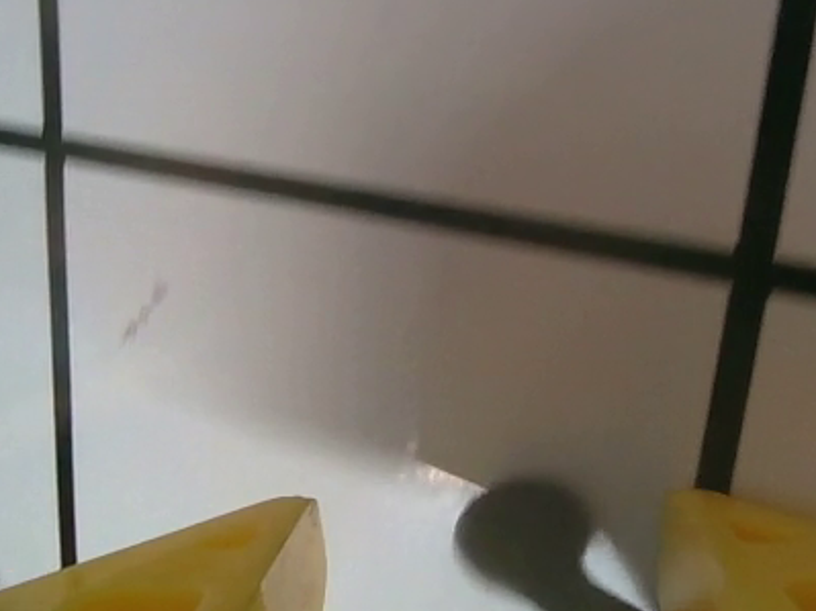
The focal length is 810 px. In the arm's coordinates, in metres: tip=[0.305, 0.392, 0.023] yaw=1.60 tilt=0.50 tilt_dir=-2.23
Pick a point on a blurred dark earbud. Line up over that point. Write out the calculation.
Blurred dark earbud: at (528, 536)
Going straight down, the gripper lands at: (517, 499)
Error right in the picture: about 0.002 m
Error up in the picture: about -0.005 m
Picture right, in the arm's axes = (cos(yaw), sin(yaw)) = (cos(1.60), sin(1.60)) = (-0.029, 1.000)
Picture up, in the arm's axes = (-sin(yaw), cos(yaw)) = (-1.000, -0.029)
Move = error right * picture right + error up * picture up = 0.002 * (-0.029, 1.000) + (-0.005) * (-1.000, -0.029) = (0.005, 0.002) m
New position = tip + move = (0.305, 0.392) + (0.005, 0.002) = (0.310, 0.394) m
Distance to move = sqrt(0.005^2 + 0.002^2) = 0.005 m
Lined up before moving (within 0.02 m)? 0.005 < 0.02, so yes
